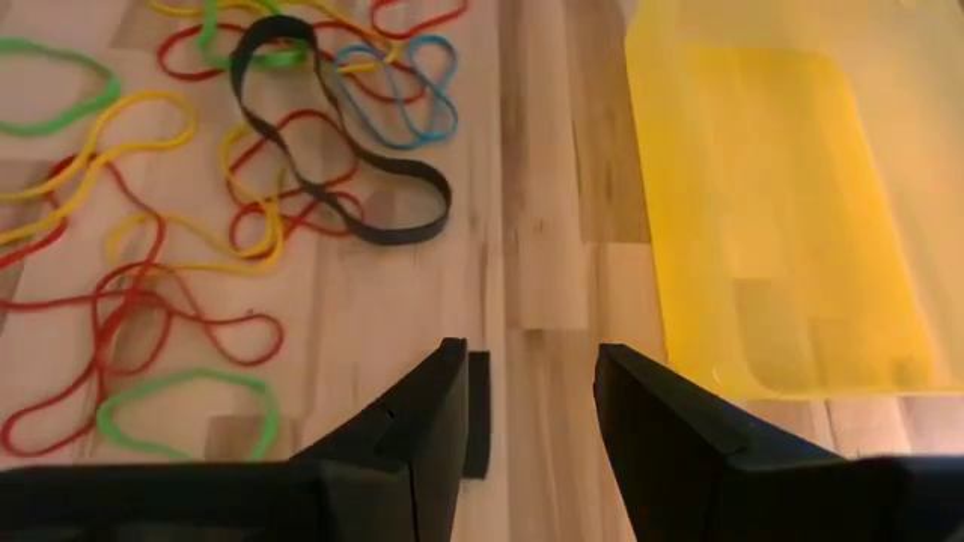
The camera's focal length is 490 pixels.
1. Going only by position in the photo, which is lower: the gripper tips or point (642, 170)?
The gripper tips
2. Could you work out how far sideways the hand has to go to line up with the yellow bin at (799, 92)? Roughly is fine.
Right by 20 cm
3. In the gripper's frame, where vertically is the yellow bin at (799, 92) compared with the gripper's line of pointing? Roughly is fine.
Up by 5 cm
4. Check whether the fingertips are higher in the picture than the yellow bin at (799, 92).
No
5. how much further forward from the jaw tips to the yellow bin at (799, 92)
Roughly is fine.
Approx. 26 cm
